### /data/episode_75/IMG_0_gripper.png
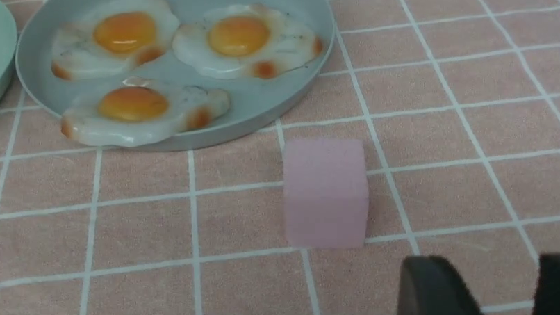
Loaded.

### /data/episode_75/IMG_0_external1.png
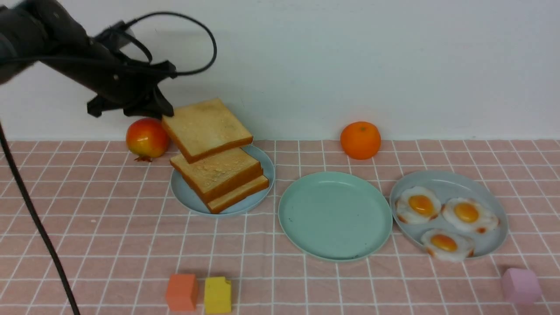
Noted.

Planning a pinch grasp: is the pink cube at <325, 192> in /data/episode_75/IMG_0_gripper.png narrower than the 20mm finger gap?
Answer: No
